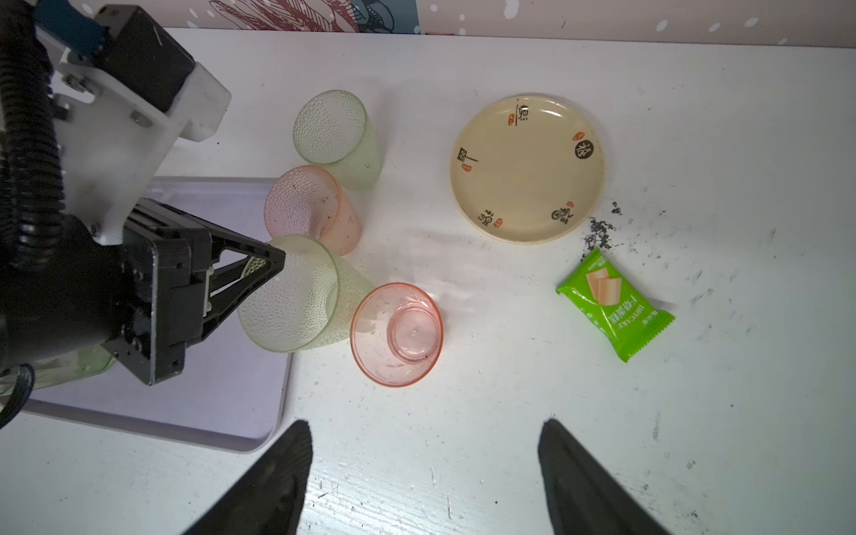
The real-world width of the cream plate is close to 5.9 in.
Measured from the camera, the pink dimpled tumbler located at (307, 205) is 11.2 in away.
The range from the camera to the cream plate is 12.6 in.
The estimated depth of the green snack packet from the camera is 10.6 in.
